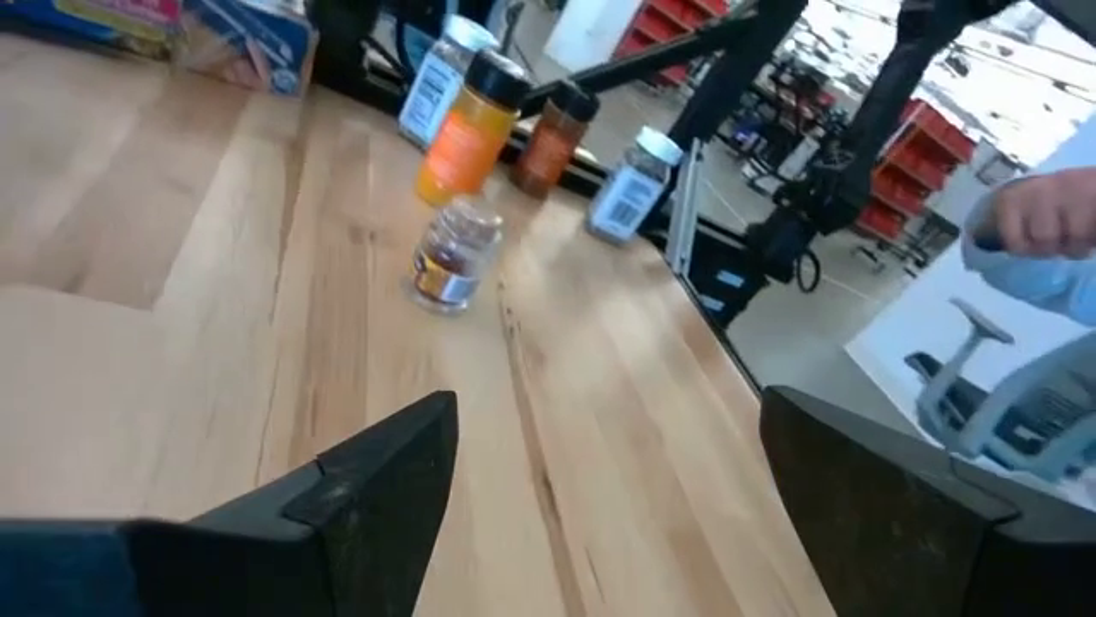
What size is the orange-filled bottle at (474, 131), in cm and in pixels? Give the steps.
Actual size ≈ 11.5 cm
Edges: (437, 207), (509, 61)
Size in pixels = √((509 - 437)² + (207 - 61)²) = 163 px
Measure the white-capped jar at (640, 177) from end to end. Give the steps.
Actual size ≈ 10.7 cm
Edges: (601, 236), (666, 138)
Size in pixels = √((666 - 601)² + (236 - 138)²) = 118 px
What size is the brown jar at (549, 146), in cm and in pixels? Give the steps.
Actual size ≈ 10.3 cm
Edges: (526, 190), (581, 90)
Size in pixels = √((581 - 526)² + (190 - 90)²) = 114 px
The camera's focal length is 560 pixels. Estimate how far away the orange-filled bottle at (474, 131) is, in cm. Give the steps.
Distance = focal length × actual size / size in pixels = 560 × 11.5 / 163 = 39.5 cm
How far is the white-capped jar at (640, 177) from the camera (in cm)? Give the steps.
Distance = focal length × actual size / size in pixels = 560 × 10.7 / 118 = 50.8 cm
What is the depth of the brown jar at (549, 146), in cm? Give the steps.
Distance = focal length × actual size / size in pixels = 560 × 10.3 / 114 = 50.6 cm
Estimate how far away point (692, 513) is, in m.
0.30
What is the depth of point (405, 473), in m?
0.08
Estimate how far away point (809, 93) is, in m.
3.75
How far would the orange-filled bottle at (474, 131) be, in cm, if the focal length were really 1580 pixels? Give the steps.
Distance = focal length × actual size / size in pixels = 1580 × 11.5 / 163 = 111.5 cm
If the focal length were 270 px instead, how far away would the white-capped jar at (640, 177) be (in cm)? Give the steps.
Distance = focal length × actual size / size in pixels = 270 × 10.7 / 118 = 24.5 cm
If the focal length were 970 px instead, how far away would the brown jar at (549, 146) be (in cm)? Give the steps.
Distance = focal length × actual size / size in pixels = 970 × 10.3 / 114 = 87.6 cm
